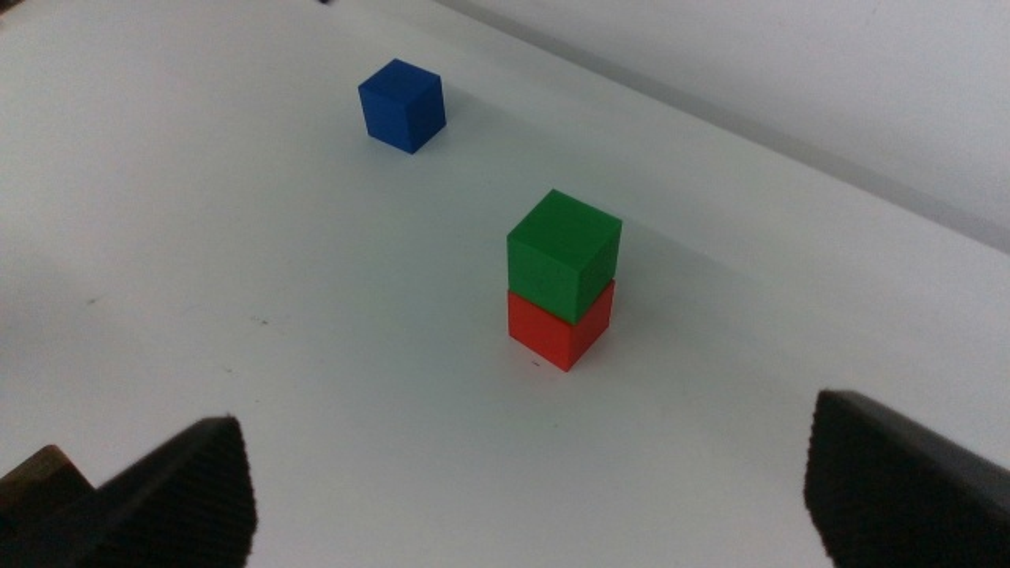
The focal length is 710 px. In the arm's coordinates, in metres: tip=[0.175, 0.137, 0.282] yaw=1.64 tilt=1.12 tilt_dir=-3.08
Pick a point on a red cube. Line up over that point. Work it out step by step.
Red cube: at (559, 340)
Where the gripper would land: below the image
Gap right in the image ≈ 0.030 m
Gap up in the image ≈ 0.223 m
Image right, in the arm's axes = (cos(yaw), sin(yaw)) = (cos(1.64), sin(1.64)) = (-0.069, 0.998)
Image up, in the arm's axes = (-sin(yaw), cos(yaw)) = (-0.998, -0.069)
Move = gap right × image right + gap up × image up = 0.030 × (-0.069, 0.998) + 0.223 × (-0.998, -0.069) = (-0.225, 0.015) m
New position = tip + move = (0.175, 0.137) + (-0.225, 0.015) = (-0.050, 0.152) m
Distance to move = √((-0.225)² + 0.015²) = 0.225 m
Lined up to begin with (within 0.02 m)? 0.225 ≥ 0.02, so no
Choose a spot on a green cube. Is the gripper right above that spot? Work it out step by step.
Green cube: at (565, 237)
Where the gripper would land: below the image
Gap right in the image ≈ 0.029 m
Gap up in the image ≈ 0.238 m
Image right, in the arm's axes = (cos(yaw), sin(yaw)) = (cos(1.64), sin(1.64)) = (-0.069, 0.998)
Image up, in the arm's axes = (-sin(yaw), cos(yaw)) = (-0.998, -0.069)
Move = gap right × image right + gap up × image up = 0.029 × (-0.069, 0.998) + 0.238 × (-0.998, -0.069) = (-0.240, 0.013) m
New position = tip + move = (0.175, 0.137) + (-0.240, 0.013) = (-0.065, 0.150) m
Distance to move = √((-0.240)² + 0.013²) = 0.240 m
Lined up (within 0.02 m)? 0.240 ≥ 0.02, so no
